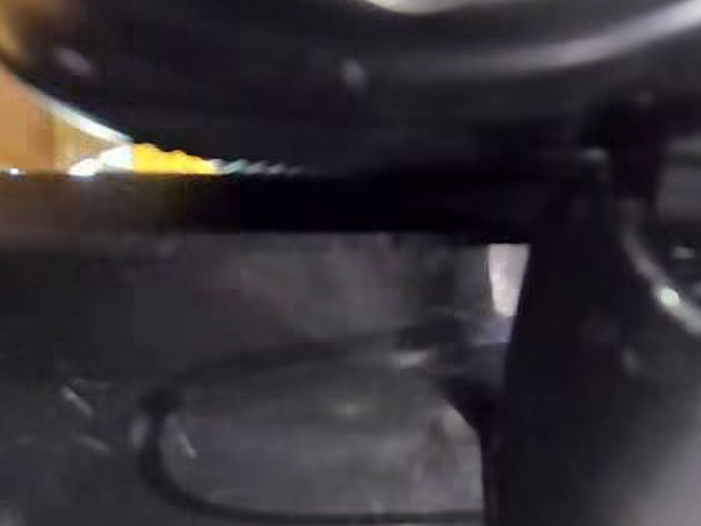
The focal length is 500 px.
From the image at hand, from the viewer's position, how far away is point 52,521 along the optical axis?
0.366 feet

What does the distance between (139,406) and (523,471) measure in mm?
75

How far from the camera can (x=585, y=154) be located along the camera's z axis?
47 mm

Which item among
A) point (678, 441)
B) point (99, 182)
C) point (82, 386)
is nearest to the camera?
point (678, 441)

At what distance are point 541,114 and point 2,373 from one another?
0.10m

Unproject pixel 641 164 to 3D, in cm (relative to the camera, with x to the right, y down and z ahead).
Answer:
(2.6, -0.9, 4.1)

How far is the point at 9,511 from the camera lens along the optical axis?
0.363 ft

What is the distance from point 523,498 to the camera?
0.06 m

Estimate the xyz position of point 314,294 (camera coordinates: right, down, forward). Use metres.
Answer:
(-0.006, 0.006, 0.089)

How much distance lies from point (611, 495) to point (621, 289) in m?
0.02

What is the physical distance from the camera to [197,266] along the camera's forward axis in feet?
0.27

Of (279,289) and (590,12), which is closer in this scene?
(590,12)

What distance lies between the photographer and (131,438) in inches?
4.10

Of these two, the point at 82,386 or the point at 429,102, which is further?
the point at 82,386

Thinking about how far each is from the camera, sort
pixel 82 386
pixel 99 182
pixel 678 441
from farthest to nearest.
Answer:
pixel 82 386 > pixel 99 182 > pixel 678 441

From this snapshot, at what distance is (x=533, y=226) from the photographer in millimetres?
58

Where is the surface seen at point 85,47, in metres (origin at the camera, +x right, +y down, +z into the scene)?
(-0.023, -0.019, 0.048)

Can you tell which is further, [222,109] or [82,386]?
[82,386]

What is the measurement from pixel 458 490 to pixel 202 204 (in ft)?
0.26

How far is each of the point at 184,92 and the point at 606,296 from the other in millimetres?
43

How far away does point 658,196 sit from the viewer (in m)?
0.04

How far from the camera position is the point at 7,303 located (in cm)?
9.4

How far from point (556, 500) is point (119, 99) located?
0.06 m
